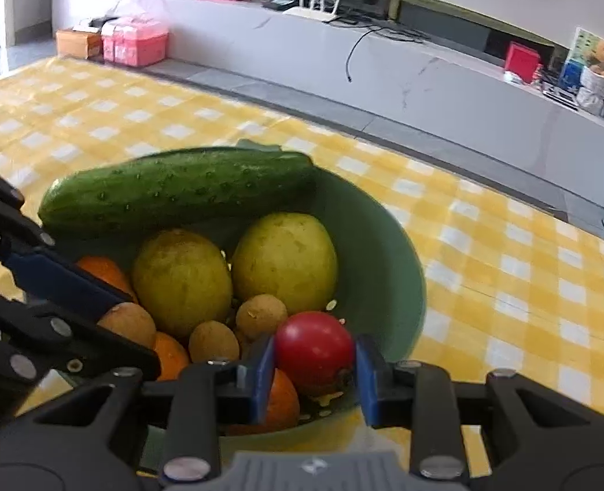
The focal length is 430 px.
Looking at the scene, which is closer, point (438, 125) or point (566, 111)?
point (566, 111)

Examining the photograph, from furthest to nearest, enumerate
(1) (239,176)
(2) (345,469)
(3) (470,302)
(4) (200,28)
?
(4) (200,28) → (3) (470,302) → (1) (239,176) → (2) (345,469)

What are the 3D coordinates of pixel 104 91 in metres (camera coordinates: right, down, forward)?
(-0.270, -0.208, 0.521)

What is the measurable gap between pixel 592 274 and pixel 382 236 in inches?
10.84

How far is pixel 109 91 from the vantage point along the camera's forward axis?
524mm

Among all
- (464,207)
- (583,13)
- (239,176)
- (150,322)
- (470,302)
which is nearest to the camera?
(150,322)

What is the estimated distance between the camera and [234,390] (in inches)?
3.94

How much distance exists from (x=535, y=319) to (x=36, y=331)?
1.089 ft

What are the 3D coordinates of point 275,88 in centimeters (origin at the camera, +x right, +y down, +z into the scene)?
(-11.2, -64.3, 169.6)

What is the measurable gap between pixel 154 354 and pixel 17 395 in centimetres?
6.7

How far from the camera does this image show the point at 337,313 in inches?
10.18

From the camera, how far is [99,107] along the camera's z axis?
1.580ft

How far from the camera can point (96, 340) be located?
0.122 m

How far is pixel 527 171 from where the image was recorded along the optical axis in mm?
1467

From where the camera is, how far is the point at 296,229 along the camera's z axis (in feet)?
0.803

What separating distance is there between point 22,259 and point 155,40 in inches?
76.49

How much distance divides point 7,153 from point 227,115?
0.858 ft

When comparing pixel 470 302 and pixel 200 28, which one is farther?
pixel 200 28

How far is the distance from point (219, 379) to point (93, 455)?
0.048 meters

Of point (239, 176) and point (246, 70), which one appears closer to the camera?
point (239, 176)

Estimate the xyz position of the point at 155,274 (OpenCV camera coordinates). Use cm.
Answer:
(-7.4, 1.5, 21.1)

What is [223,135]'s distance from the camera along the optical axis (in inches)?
17.94

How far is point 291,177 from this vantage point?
9.71 inches
